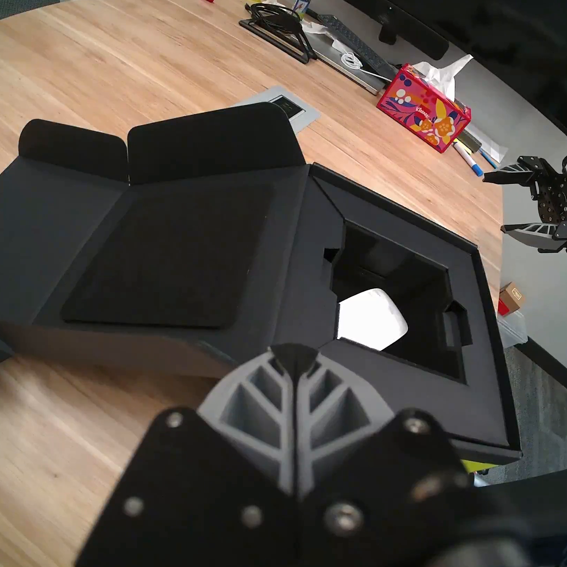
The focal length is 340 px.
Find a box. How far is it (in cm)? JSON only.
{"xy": [411, 102], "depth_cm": 85.7}
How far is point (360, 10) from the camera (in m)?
1.05
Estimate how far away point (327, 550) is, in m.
0.05
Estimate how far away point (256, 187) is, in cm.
31.0
